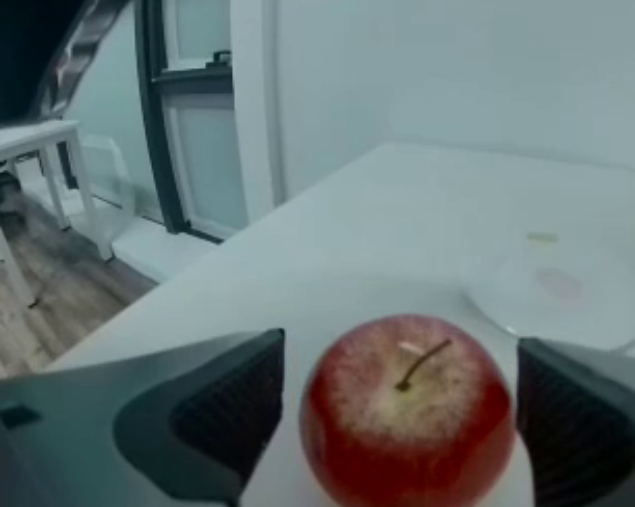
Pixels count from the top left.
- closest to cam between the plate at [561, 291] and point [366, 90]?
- The plate at [561, 291]
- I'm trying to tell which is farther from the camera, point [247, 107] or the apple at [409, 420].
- Point [247, 107]
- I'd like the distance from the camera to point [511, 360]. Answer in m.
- Approximately 0.187m
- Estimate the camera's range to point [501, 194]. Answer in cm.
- Approximately 38.3cm
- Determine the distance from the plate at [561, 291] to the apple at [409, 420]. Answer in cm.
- Approximately 23.0cm
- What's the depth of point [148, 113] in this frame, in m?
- Approximately 1.379m
